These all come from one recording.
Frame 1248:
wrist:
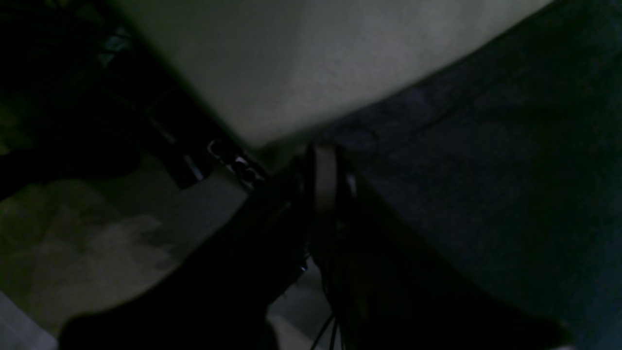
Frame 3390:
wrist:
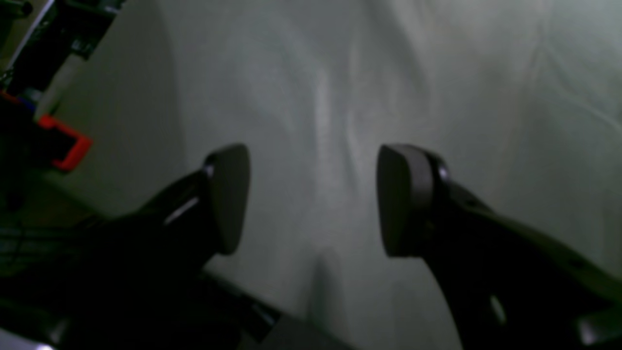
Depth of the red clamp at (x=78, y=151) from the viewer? About 0.208 metres.
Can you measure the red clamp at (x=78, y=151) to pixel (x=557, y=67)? About 0.372 metres.
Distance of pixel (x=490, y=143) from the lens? About 0.184 metres.
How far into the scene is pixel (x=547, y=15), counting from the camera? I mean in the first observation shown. About 0.163 metres.
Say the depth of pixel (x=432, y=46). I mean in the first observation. About 0.158 metres.
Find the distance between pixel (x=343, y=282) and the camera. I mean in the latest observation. About 0.172 metres.
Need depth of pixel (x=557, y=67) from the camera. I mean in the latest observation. About 0.191 metres.
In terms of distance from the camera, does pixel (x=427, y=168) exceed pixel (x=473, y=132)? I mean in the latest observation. No.
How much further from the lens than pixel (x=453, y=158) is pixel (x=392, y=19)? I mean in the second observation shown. About 0.030 metres.
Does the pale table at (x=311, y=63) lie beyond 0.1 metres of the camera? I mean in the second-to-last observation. Yes.
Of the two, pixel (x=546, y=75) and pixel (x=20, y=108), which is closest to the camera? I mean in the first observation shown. Pixel (x=546, y=75).
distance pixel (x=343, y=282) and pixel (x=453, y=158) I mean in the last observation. About 0.114 metres.
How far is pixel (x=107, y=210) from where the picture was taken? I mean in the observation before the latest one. About 0.859 metres.
